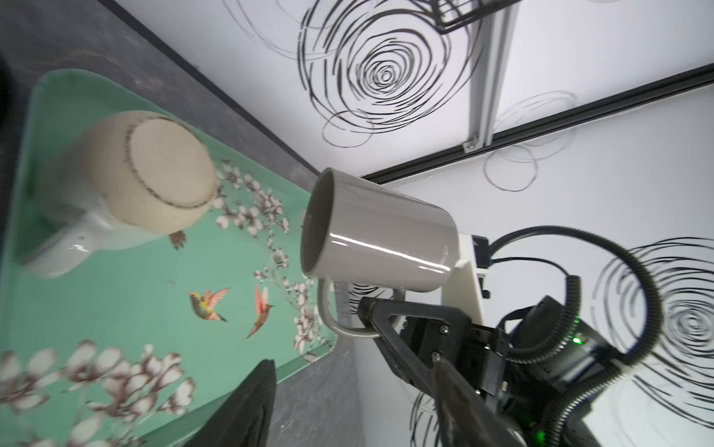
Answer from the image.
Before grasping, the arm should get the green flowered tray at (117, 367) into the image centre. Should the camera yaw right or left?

left

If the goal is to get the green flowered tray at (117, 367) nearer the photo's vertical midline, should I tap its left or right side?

left

